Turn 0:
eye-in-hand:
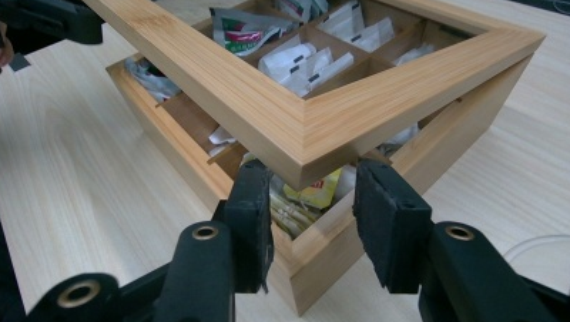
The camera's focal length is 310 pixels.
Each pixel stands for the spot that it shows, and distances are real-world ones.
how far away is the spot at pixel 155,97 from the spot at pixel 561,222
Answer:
about 30.1 cm
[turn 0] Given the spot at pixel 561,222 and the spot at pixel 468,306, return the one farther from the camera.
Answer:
the spot at pixel 561,222
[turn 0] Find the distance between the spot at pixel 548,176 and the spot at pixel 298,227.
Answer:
about 21.2 cm
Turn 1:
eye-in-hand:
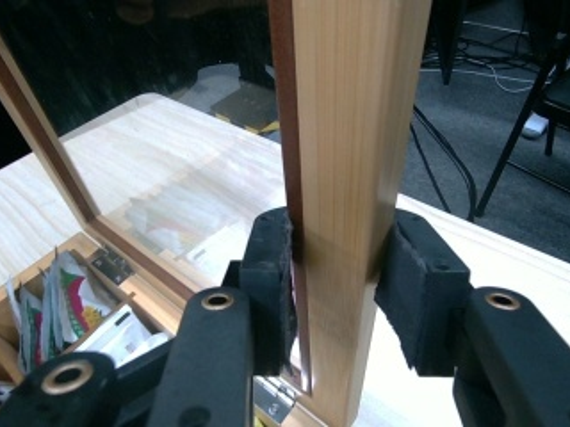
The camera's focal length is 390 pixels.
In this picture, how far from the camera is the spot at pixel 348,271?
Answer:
about 9.2 cm
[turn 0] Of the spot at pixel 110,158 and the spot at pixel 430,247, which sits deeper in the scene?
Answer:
the spot at pixel 110,158
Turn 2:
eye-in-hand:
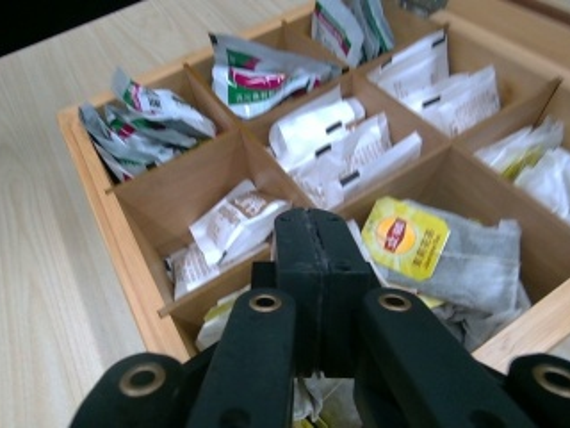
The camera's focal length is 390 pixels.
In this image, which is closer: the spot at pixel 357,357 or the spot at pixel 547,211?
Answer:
the spot at pixel 357,357
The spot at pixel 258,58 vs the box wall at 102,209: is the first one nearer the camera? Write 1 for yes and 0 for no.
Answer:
0
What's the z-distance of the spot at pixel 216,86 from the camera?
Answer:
about 23.1 cm
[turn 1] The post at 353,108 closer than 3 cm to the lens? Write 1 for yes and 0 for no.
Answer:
0
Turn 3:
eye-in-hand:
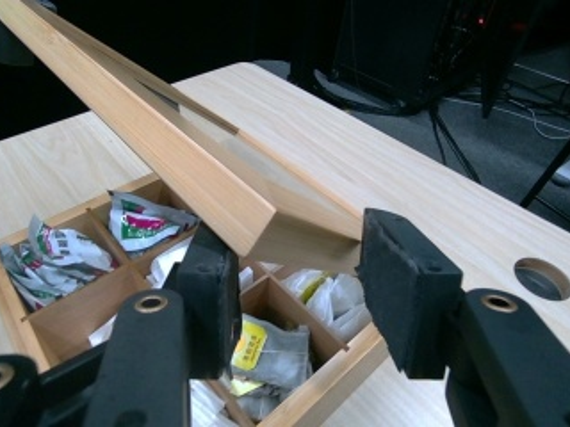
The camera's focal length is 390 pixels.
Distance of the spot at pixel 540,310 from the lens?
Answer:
about 34.9 cm
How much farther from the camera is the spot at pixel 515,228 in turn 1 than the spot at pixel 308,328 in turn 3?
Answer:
88.3 cm
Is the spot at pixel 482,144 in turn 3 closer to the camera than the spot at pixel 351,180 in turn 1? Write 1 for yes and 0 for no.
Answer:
0
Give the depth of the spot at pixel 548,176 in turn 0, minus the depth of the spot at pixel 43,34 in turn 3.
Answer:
8.7 cm
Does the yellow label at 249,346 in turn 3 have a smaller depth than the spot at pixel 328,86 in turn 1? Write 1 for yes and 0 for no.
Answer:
0
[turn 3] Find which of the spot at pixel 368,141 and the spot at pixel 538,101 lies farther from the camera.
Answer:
the spot at pixel 538,101
